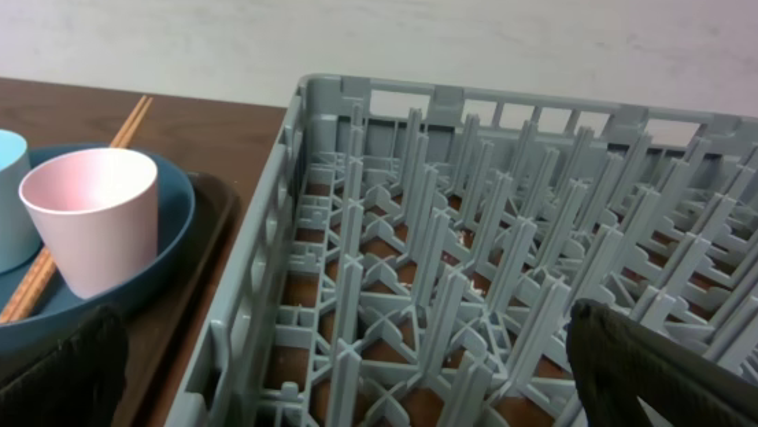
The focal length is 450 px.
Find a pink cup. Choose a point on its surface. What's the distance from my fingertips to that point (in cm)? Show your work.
Where the fingertips would meet: at (336, 341), depth ≈ 9.5 cm
Pink cup: at (89, 192), depth ≈ 30.4 cm
Forward = object depth - fingertip depth = 30.4 - 9.5 = 20.9 cm
Right of the fingertips ≈ -17.0 cm
Down from the fingertips ≈ -2.5 cm
Straight-line distance = √(forward² + right² + down²) = √(20.9² + (-17.0)² + (-2.5)²) = 27.1 cm
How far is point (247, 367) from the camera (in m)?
0.216
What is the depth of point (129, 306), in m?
0.284
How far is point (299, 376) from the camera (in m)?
0.265
